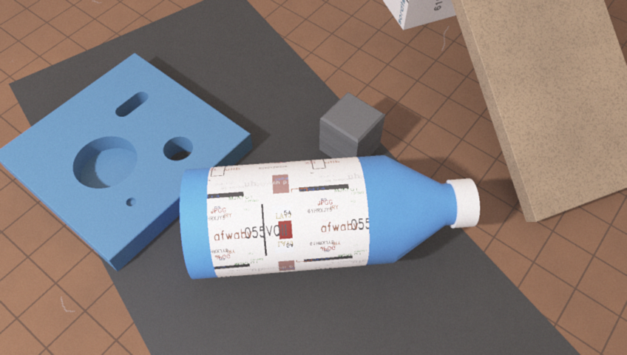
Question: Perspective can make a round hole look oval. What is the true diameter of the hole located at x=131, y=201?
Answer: 0.007m

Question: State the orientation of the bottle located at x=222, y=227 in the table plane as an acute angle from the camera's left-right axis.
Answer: 5°

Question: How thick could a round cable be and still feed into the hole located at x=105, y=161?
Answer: 0.043m

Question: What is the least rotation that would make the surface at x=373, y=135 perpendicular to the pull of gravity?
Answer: 90°

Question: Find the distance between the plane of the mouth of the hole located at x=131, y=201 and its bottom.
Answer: 0.003m

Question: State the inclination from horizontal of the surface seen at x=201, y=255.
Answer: 61°

